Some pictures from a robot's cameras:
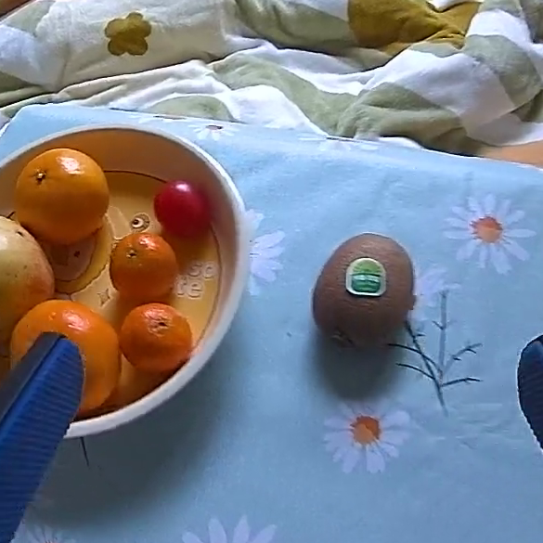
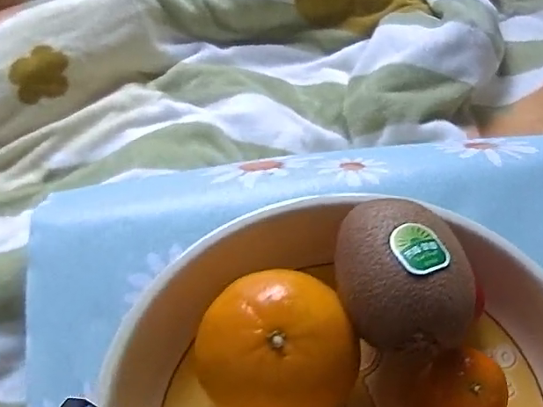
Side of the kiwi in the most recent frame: right.
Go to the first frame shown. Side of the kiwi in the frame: right.
